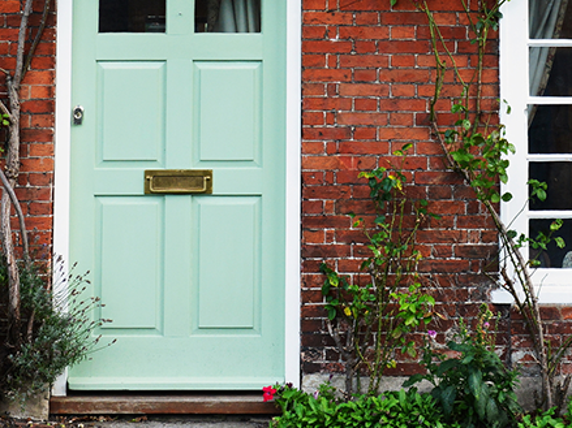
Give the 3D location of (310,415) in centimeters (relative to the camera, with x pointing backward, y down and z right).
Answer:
(-479, 98, 11)

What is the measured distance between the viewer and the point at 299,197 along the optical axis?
509cm

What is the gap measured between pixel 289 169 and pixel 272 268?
54 centimetres

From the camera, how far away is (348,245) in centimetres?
510

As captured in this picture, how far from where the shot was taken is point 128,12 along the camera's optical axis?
5070 millimetres

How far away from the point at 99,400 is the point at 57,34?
193 centimetres

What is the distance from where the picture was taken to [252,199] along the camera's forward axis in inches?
203

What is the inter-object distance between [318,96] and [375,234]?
775 millimetres

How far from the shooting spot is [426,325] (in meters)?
5.13

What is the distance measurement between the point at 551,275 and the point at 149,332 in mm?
2159

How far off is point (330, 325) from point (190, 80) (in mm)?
1482

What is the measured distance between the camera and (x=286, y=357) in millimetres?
5157

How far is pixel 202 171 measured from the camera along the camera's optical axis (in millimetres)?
5086

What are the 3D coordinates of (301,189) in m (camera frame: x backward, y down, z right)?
(-5.08, -0.13, 0.08)

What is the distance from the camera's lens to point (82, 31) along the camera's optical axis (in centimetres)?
501

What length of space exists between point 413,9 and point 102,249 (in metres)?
2.07

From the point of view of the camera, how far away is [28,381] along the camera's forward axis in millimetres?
4784

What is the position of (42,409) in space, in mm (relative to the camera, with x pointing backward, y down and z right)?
(-4922, 1010, -1256)
